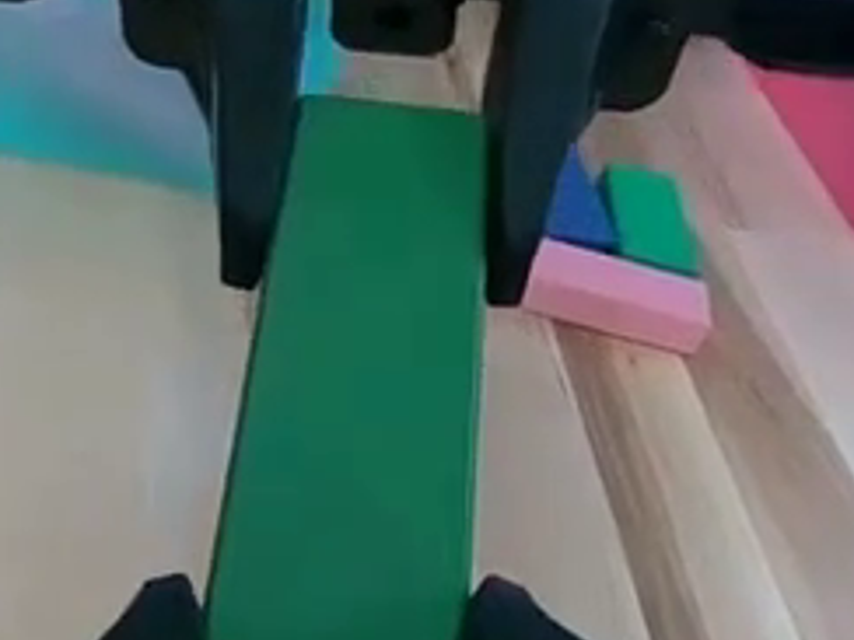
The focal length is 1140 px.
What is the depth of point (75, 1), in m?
0.345
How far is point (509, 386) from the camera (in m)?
0.351
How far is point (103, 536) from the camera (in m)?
0.282
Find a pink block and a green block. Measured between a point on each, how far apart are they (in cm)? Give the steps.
Pink block: at (642, 302), depth ~ 37.0 cm
Green block: at (348, 522), depth ~ 10.5 cm
Difference across the image ~ 12.6 cm
Depth difference = 37.0 - 10.5 = 26.5 cm
Total distance = sqrt(difference across the image**2 + depth difference**2) = sqrt(12.6**2 + 26.5**2) = 29.3 cm
